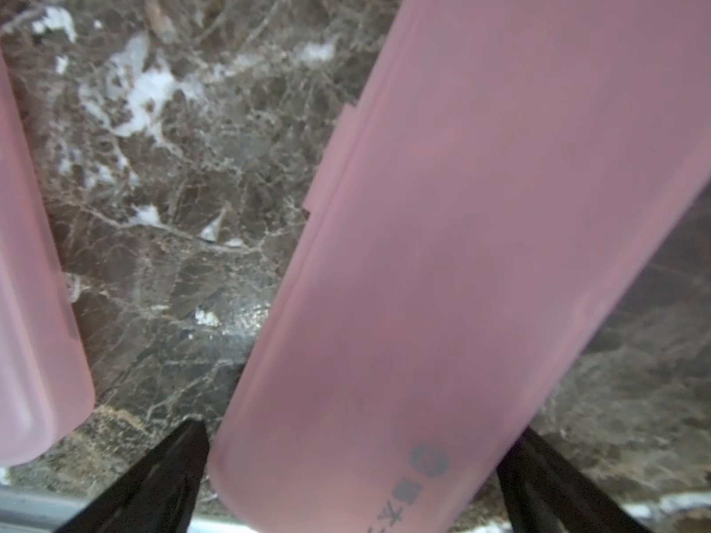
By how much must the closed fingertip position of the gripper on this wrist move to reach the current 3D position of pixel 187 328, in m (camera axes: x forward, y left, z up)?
(0.010, 0.057, 0.030)

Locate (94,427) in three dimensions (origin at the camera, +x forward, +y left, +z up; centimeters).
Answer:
(11.7, 10.7, -6.1)

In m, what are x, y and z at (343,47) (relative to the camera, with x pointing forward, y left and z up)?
(0.084, 0.004, 0.057)

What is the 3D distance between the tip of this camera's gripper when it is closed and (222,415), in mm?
49

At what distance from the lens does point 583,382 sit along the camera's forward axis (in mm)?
95

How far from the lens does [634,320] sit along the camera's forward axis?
9.1 cm

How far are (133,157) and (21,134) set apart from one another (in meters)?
0.040

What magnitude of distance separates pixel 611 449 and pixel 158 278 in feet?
0.522

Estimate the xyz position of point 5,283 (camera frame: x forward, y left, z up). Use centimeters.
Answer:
(8.9, 10.9, -0.5)

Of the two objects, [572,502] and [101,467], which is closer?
[572,502]

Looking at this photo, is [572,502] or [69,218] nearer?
[572,502]

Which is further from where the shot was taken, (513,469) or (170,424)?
(170,424)

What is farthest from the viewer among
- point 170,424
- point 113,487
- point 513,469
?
point 170,424

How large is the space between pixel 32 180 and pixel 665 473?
0.227m

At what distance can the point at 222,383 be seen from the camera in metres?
0.108

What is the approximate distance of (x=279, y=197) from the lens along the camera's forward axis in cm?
9.4

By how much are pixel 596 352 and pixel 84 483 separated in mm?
202

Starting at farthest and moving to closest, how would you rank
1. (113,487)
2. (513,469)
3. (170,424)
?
(170,424) → (513,469) → (113,487)

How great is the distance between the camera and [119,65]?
9.0 centimetres

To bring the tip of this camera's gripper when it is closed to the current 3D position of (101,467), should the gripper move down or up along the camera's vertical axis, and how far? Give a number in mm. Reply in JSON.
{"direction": "down", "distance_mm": 28}

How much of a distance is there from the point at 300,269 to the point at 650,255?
99mm

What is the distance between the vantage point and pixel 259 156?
3.61 inches

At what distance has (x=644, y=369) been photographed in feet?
0.305

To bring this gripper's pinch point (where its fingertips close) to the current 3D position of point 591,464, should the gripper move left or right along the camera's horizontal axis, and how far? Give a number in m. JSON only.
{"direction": "right", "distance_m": 0.080}

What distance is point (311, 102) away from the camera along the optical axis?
8.7cm

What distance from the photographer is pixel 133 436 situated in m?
0.116

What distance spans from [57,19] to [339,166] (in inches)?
3.89
